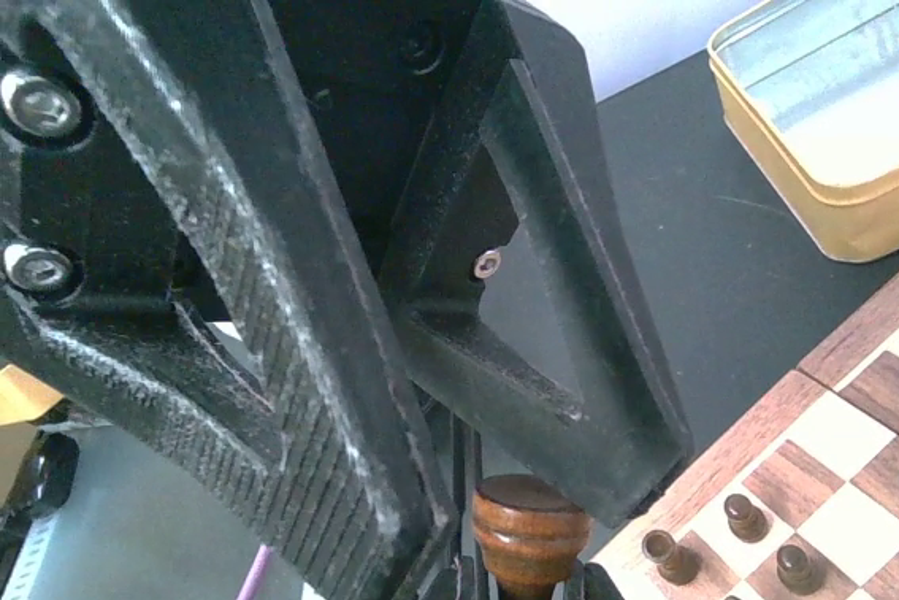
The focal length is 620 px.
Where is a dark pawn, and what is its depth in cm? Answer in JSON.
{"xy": [749, 524], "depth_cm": 25.5}
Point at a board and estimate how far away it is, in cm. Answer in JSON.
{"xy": [876, 456], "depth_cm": 25.4}
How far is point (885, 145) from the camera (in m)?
0.364
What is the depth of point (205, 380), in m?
0.073
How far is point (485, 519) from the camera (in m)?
0.085
